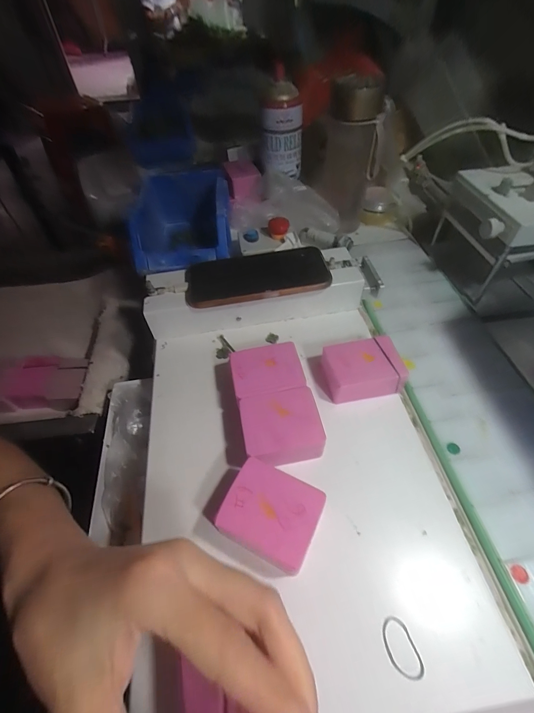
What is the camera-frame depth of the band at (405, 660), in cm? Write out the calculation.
Edges: (386, 618), (417, 681)
Physical size parallel to the image plane ≈ 4.7 cm
Apparent size = √((417 - 386)² + (681 - 618)²) = 70 px
Focal length ≈ 330 px
Depth = focal length × physical size / apparent size = 330 × 4.7 / 70 = 22.2 cm
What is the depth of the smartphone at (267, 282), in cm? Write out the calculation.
Edges: (185, 292), (329, 269)
Physical size parallel to the image plane ≈ 17.1 cm
Apparent size = √((329 - 185)² + (292 - 269)²) = 146 px
Depth = focal length × physical size / apparent size = 330 × 17.1 / 146 = 38.7 cm
